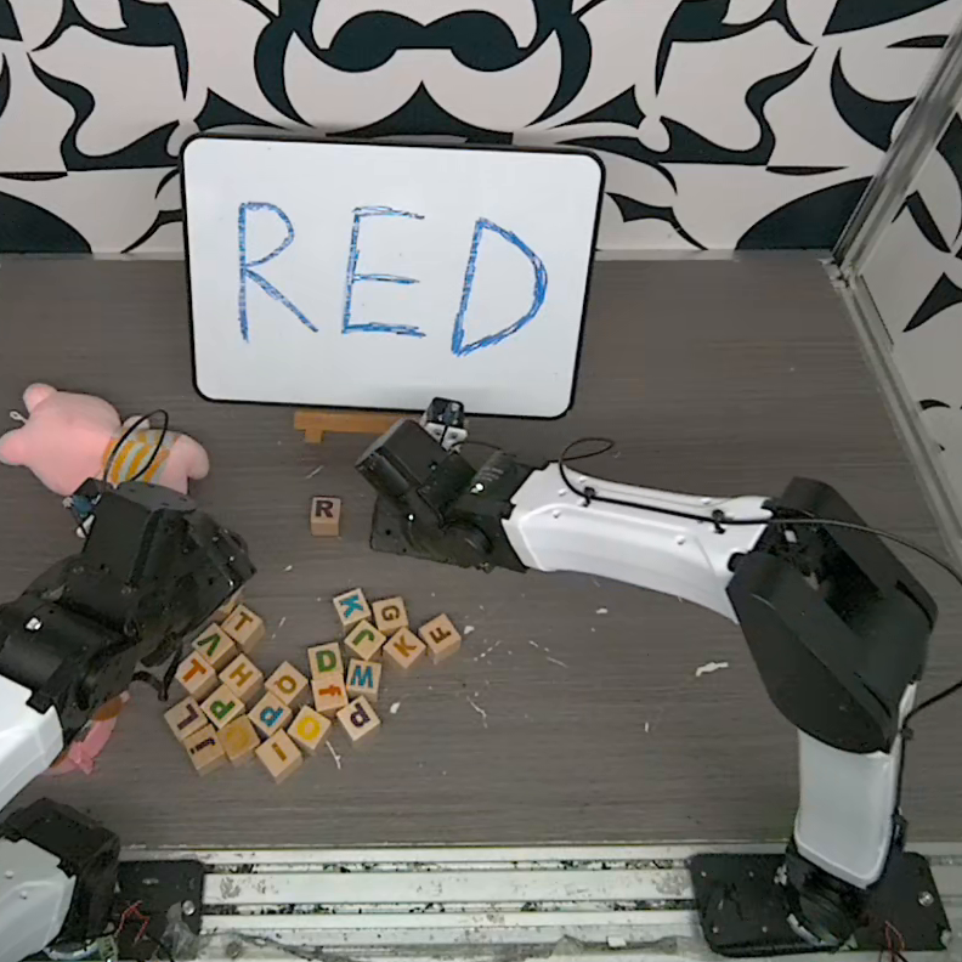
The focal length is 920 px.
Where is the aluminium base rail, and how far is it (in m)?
(633, 915), 0.764 m
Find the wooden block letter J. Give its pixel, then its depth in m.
(363, 640), 0.876 m
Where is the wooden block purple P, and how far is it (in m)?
(357, 718), 0.830 m
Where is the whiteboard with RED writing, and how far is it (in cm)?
(324, 273), 95.5 cm
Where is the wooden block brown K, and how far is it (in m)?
(405, 646), 0.872 m
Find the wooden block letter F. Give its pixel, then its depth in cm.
(440, 634), 87.8 cm
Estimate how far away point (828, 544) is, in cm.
53.9
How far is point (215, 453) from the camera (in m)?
1.030
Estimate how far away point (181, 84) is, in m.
1.075
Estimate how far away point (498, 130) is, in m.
1.131
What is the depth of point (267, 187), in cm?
90.6
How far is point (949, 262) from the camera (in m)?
1.072
